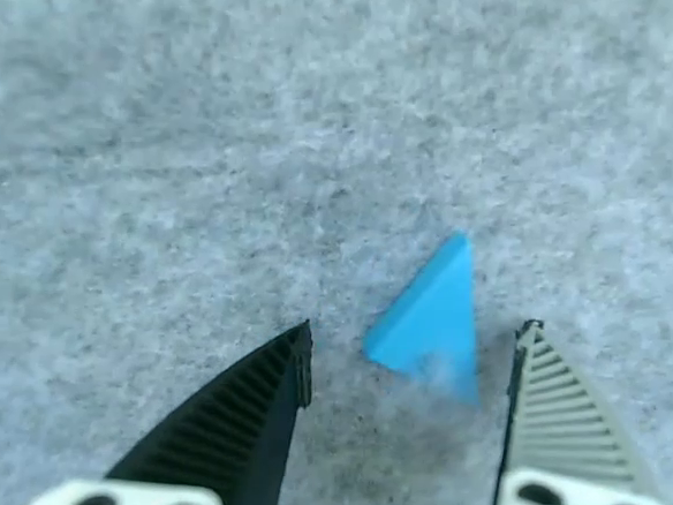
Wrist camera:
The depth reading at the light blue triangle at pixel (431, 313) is 5 inches.
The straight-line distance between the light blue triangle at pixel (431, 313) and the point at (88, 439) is 4 inches.
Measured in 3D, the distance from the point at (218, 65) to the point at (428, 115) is 2 inches.
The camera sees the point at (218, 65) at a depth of 5 inches.
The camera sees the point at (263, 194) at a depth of 5 inches.
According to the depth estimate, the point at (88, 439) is 5 inches from the camera.
